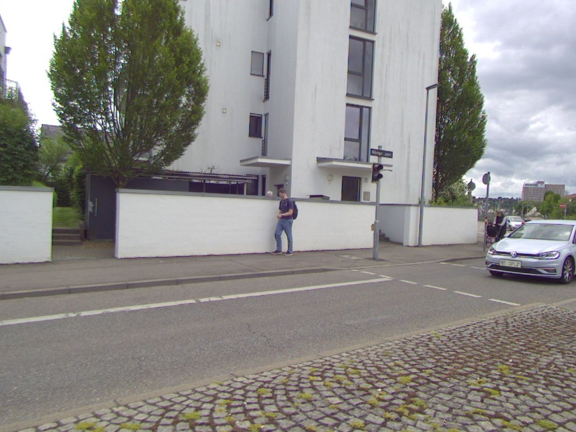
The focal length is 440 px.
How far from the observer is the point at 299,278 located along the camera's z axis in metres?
9.40

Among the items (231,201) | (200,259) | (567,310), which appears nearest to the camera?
(567,310)

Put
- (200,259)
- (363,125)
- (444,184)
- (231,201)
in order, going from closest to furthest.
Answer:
(200,259)
(231,201)
(363,125)
(444,184)

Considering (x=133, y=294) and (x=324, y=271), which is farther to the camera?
(x=324, y=271)

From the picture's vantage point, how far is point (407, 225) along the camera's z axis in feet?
58.4

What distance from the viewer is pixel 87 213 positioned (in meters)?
13.9

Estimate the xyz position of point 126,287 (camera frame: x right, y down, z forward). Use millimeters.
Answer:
(-2886, 1230, 7800)

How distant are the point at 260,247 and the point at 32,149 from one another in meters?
6.87

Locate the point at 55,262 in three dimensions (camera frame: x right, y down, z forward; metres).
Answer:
(-4.97, 0.96, 9.29)

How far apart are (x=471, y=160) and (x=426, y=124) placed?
368 centimetres

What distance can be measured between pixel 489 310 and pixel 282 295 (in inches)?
125

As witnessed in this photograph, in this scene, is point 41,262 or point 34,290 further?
point 41,262

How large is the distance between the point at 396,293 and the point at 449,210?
495 inches

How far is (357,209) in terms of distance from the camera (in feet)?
52.4

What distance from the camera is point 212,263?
10334 millimetres

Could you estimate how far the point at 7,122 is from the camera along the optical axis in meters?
11.4

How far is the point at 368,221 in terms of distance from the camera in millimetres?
16398

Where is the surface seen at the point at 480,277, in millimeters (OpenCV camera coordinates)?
(4422, 1352, 10412)

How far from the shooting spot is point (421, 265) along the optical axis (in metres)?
12.0

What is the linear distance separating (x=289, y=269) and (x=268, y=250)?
2.56 m

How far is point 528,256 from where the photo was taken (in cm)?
1108

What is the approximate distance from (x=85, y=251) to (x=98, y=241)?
209cm

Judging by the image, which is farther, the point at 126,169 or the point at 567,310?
the point at 126,169
